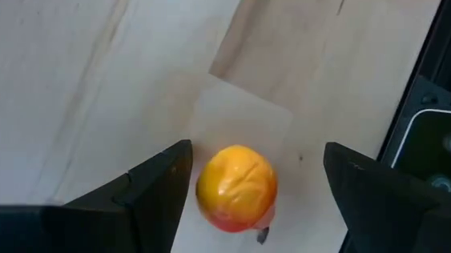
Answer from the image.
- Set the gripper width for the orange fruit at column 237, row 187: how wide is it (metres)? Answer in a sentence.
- I'd put it at 0.030 m.
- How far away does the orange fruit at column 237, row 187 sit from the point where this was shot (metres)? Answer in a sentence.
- The orange fruit at column 237, row 187 sits about 0.089 m away.
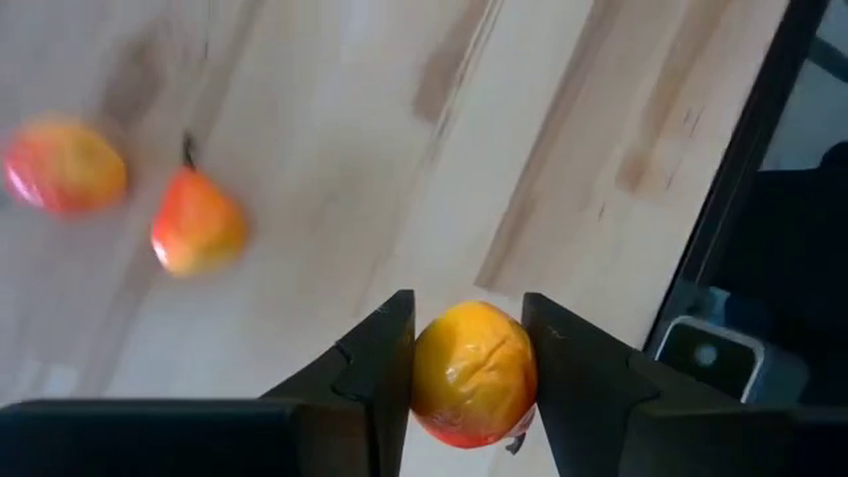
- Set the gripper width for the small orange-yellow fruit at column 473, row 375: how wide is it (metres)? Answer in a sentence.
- I'd put it at 0.026 m.
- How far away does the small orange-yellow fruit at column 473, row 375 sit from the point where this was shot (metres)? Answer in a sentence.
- The small orange-yellow fruit at column 473, row 375 sits about 0.086 m away.
